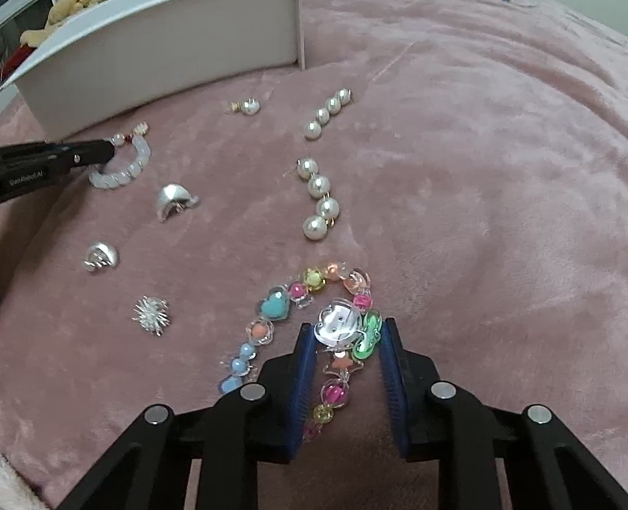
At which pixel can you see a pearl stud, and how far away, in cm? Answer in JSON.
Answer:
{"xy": [247, 106], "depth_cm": 21.7}

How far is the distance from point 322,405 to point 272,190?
11.5 cm

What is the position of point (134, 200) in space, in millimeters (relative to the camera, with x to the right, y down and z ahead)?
(-124, -36, 192)

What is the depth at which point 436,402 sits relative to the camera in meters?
0.071

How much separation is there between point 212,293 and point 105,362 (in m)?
0.078

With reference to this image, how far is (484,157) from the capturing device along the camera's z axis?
15.7 cm

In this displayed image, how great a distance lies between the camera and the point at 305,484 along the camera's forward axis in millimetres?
101

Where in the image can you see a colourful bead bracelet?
(276, 306)

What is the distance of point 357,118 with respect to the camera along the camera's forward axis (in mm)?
194

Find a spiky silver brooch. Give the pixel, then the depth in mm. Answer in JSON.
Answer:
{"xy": [151, 313], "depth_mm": 150}

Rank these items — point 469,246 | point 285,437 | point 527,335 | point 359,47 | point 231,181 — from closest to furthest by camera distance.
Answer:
point 285,437
point 527,335
point 469,246
point 231,181
point 359,47

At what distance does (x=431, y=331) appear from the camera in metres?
0.120

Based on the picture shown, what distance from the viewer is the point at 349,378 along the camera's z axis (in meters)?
0.119

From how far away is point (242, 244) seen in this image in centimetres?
16.1

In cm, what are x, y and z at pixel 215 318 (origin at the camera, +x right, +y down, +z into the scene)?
(-4.7, 3.0, 14.4)

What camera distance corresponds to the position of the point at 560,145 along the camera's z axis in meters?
0.152

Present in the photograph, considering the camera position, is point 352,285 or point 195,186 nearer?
point 352,285

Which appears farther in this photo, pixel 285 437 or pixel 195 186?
pixel 195 186

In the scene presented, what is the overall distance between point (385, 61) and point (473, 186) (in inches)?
6.18

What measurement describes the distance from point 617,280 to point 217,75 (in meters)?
0.336

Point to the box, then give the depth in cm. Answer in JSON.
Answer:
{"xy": [167, 54], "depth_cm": 21.7}
